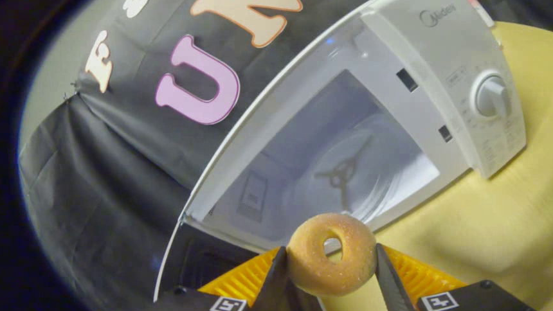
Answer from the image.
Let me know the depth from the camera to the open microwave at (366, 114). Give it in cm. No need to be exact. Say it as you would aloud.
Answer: thirty-five centimetres
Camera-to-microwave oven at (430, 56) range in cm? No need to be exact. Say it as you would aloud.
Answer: nine centimetres
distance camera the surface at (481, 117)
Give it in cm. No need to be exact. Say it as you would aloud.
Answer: eleven centimetres
